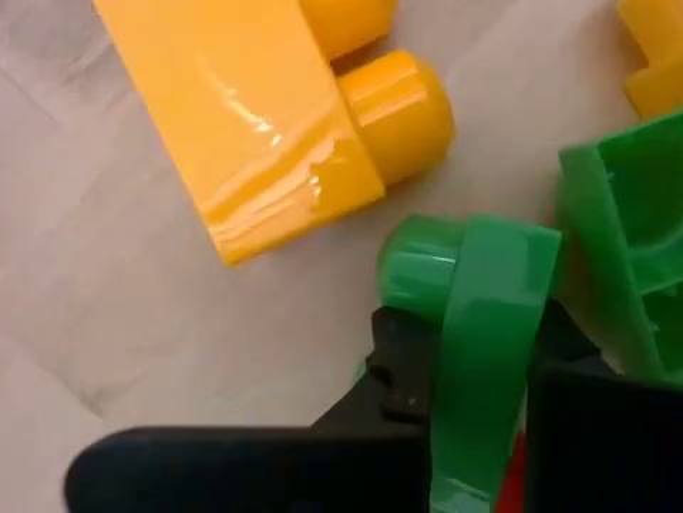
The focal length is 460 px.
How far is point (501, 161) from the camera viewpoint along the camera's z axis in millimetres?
119

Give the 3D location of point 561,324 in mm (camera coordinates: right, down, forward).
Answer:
(44, 14, 88)

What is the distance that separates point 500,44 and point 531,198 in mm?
41

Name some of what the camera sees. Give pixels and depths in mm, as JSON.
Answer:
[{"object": "small green brick", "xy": [483, 342], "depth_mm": 95}]

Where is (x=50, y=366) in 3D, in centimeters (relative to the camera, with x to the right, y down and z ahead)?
(-8.3, 3.2, 13.8)

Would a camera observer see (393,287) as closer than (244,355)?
Yes

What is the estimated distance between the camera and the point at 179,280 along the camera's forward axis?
5.17 inches

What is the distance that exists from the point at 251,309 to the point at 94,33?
8.3cm

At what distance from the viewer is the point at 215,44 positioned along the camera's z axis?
0.092 m

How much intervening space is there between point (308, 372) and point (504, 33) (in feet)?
0.344

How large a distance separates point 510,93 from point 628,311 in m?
0.062

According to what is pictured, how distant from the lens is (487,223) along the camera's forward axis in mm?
98

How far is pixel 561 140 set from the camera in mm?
117

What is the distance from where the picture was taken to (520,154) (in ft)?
0.389

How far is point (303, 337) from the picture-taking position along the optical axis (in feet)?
0.427

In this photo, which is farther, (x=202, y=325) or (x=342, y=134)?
(x=202, y=325)

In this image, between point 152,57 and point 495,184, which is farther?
point 495,184

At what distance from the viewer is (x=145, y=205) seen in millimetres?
130
